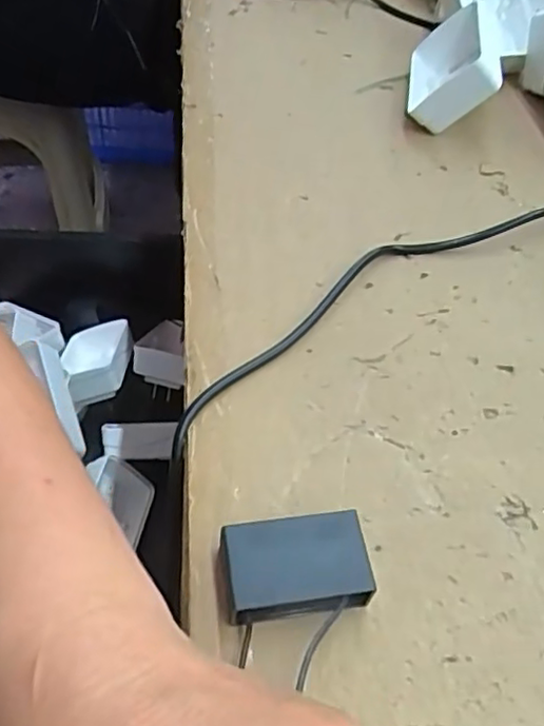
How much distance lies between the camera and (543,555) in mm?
251

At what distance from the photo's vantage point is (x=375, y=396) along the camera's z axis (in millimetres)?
290

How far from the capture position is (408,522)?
0.255m

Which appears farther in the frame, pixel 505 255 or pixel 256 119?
pixel 256 119

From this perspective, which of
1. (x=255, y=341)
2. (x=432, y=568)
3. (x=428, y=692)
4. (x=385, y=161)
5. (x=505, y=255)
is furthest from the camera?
(x=385, y=161)

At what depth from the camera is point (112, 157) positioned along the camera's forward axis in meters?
1.674

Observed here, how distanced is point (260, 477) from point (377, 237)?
159 mm

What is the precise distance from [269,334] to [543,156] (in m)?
0.243

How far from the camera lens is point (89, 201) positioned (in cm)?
120.8

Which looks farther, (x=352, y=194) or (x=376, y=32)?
(x=376, y=32)

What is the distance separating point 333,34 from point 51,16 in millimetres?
509

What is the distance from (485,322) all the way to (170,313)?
0.367 m

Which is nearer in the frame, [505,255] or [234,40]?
[505,255]

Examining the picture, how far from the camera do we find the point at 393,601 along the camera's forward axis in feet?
0.771

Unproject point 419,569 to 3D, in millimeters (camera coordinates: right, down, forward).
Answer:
(53, 75, 244)

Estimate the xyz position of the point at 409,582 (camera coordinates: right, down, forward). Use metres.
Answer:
(0.049, 0.078, 0.241)

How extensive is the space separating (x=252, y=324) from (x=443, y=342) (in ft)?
0.298

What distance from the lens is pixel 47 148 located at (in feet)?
3.564

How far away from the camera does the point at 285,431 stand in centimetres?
27.4

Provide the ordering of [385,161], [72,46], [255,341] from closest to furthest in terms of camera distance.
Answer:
1. [255,341]
2. [385,161]
3. [72,46]

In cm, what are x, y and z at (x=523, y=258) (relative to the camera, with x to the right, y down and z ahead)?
(13.6, -5.7, 35.7)

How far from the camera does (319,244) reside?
34.8 centimetres

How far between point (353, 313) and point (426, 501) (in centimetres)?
10.1
